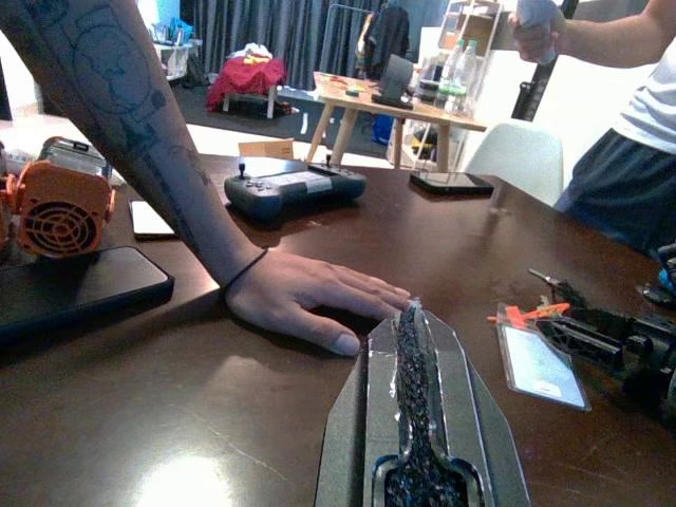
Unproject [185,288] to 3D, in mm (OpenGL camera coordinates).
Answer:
(-136, -32, -359)

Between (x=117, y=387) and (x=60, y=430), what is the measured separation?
3.7cm

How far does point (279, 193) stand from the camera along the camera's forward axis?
1.685 ft

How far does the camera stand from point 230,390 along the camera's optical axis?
0.27 meters

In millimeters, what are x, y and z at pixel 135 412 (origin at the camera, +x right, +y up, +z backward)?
(-120, -92, -240)

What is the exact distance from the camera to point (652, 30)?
2.476 ft

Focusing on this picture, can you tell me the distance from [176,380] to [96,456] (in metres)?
0.06

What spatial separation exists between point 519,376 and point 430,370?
28.6 cm

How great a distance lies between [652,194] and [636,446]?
642 millimetres

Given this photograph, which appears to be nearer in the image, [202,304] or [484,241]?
[202,304]

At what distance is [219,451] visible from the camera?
0.747 ft

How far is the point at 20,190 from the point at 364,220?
0.39 meters

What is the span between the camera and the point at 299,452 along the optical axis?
236mm

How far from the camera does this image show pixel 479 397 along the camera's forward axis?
7.9 centimetres

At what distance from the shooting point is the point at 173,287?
13.99 inches

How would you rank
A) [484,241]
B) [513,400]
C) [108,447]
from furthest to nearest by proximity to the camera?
[484,241]
[513,400]
[108,447]

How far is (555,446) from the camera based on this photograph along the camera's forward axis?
279mm

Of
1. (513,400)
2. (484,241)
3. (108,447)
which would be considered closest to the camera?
(108,447)

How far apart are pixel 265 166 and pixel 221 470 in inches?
19.25

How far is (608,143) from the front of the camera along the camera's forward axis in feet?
2.75

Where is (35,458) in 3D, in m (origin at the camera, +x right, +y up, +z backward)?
(-0.151, -0.101, -0.205)

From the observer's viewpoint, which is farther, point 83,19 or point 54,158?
point 54,158
